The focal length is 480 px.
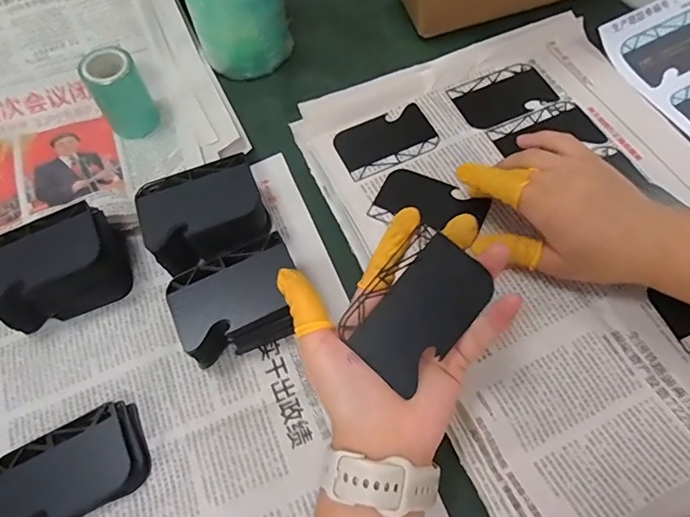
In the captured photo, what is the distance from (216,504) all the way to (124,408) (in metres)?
0.09

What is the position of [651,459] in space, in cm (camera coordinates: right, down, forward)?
(18.4, 12.1, 28.7)

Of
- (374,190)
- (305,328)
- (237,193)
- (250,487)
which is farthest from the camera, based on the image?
(374,190)

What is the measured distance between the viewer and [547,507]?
10.96 inches

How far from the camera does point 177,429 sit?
1.064 ft

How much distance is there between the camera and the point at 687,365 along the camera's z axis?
12.38 inches

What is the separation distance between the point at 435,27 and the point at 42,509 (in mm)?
483

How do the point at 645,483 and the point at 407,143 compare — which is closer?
the point at 645,483

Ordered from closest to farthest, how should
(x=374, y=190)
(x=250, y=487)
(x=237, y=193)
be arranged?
(x=250, y=487) < (x=237, y=193) < (x=374, y=190)

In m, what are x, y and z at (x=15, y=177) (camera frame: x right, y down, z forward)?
(-0.268, -0.066, 0.395)

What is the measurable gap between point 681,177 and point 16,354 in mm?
520

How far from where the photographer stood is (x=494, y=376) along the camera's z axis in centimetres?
31.8

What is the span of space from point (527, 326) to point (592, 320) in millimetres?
45

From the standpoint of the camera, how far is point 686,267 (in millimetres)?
289

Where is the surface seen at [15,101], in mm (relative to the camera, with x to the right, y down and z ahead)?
(-288, -137, 424)

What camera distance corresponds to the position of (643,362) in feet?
1.04

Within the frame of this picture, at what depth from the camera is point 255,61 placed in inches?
17.63

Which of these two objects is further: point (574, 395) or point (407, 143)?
point (407, 143)

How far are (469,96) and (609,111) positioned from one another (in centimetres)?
11.7

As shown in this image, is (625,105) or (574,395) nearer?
(574,395)

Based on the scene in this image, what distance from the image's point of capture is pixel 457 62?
436 millimetres

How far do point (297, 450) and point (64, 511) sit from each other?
0.14 m

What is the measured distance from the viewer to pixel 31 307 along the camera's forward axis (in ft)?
1.09
